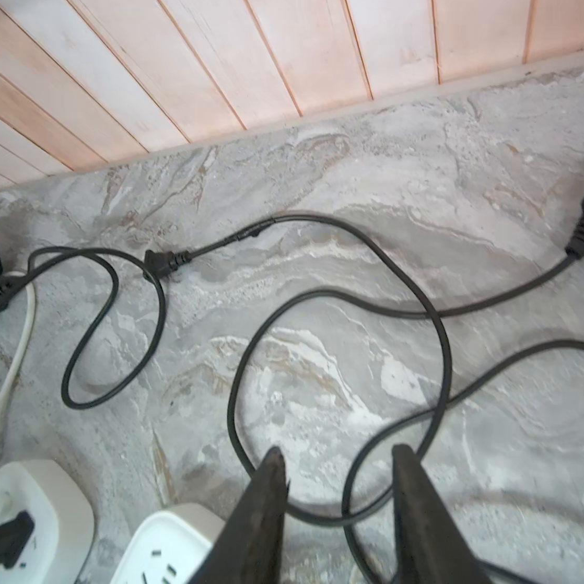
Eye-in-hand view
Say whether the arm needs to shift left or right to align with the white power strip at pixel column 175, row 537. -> left
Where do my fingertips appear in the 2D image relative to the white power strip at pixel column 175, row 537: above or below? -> above
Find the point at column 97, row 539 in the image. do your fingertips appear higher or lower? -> higher
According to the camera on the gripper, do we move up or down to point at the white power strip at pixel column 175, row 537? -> down
